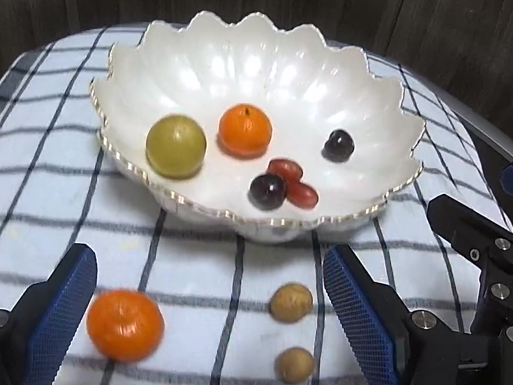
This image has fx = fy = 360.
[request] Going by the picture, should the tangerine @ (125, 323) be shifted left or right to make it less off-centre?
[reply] Right
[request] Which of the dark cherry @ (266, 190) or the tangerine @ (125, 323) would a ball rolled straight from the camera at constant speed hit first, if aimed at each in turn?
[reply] The tangerine
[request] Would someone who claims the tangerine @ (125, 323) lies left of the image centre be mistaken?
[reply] No
